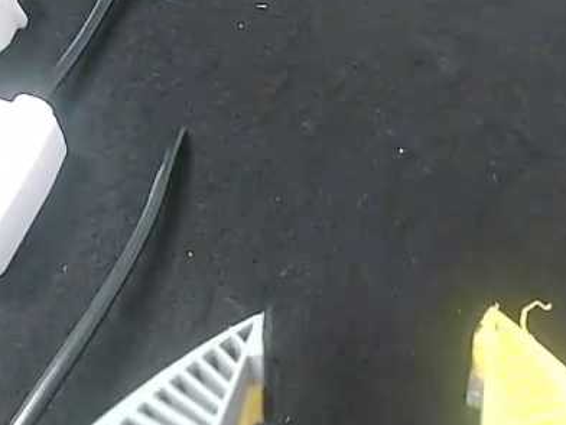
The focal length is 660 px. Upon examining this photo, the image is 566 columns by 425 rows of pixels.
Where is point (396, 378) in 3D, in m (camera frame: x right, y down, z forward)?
(0.032, 0.046, 0.182)

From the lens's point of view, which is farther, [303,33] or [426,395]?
[303,33]

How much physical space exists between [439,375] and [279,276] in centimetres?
5.4

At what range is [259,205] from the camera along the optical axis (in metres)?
0.208

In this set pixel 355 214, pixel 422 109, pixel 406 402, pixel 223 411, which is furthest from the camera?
pixel 422 109

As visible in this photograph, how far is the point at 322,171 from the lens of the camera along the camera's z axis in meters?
0.215

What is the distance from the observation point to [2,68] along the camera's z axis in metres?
0.229

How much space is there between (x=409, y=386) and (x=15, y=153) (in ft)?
0.419

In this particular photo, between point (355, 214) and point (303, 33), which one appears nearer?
point (355, 214)

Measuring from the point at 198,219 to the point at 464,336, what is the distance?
0.286 ft

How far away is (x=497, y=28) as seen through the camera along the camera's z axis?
0.828ft

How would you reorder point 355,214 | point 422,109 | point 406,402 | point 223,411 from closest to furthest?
1. point 223,411
2. point 406,402
3. point 355,214
4. point 422,109

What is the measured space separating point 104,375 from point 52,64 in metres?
0.112

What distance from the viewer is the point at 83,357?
0.596 ft

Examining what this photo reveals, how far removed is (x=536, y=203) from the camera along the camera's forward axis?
0.213 m

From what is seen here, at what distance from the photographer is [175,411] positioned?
3.74 inches

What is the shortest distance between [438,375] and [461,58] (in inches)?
4.82

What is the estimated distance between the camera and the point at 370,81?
0.235 metres

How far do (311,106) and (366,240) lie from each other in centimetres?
5.5

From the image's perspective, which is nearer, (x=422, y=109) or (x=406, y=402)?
(x=406, y=402)

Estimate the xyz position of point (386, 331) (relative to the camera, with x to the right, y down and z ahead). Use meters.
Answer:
(0.030, 0.035, 0.189)

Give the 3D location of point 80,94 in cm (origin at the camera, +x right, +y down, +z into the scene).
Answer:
(-6.8, -3.9, 22.6)

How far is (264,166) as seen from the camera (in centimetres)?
21.5
